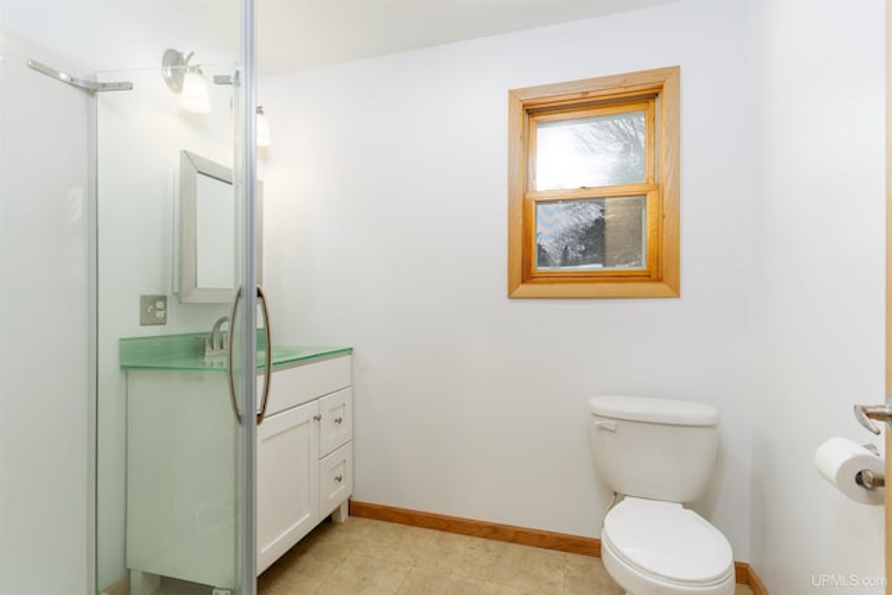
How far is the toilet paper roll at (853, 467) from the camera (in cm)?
86.0
